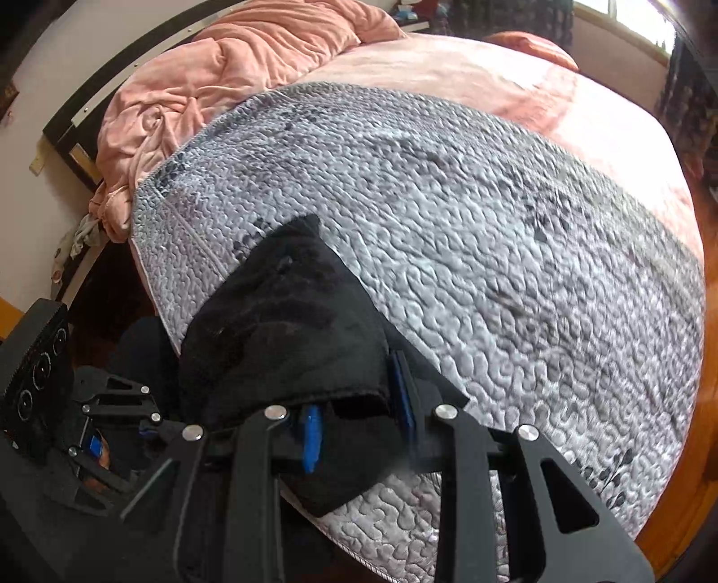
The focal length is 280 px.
Estimate the camera's range to the spot at pixel (573, 444). Tell me briefly.
Maybe 215 millimeters.
Could you estimate how far the spot at pixel (153, 410) is from the camera? Tell me briefly.
Close to 139 millimeters.
Depth reading at the spot at pixel (478, 349)? Tell me briefly.
Depth: 296 millimeters.
Straight-line distance, the spot at pixel (573, 444) to the spot at pixel (133, 360)? Tell me briefly.
~691 millimeters
Distance between the spot at pixel (153, 410) and the spot at pixel (403, 298) please
Tell me briefly.
Roughly 293 millimeters.
How far does the camera sit from the spot at pixel (403, 298)? Tell me briefly.
I'd estimate 342 millimeters.
how about the spot at pixel (159, 332), is it farther than 250 millimeters from the camera
Return a boolean.
True
